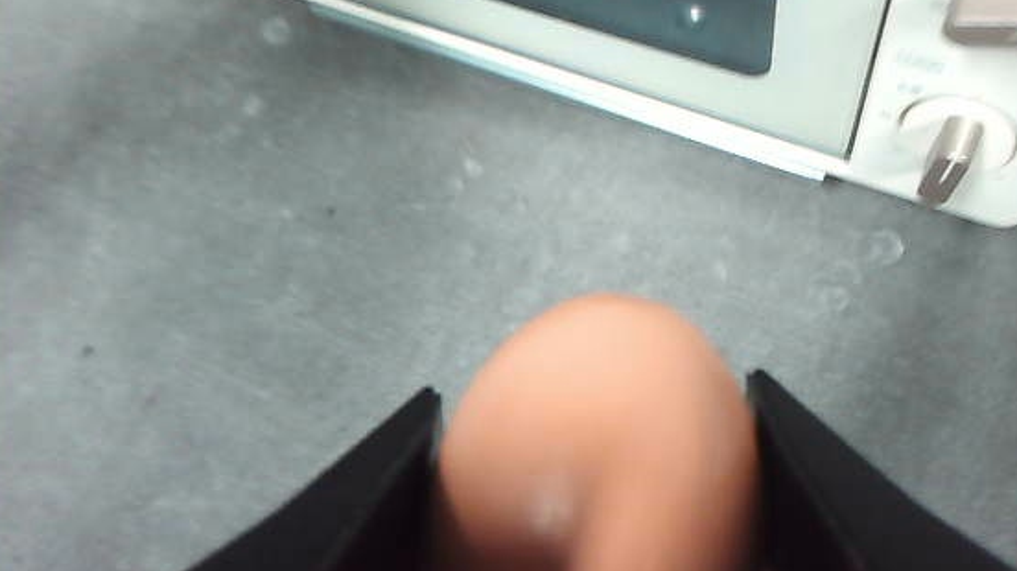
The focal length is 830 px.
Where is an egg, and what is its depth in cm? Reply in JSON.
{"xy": [596, 500], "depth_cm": 8.9}
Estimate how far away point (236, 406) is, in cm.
35.4
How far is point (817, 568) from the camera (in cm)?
8.5
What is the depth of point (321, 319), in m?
0.366
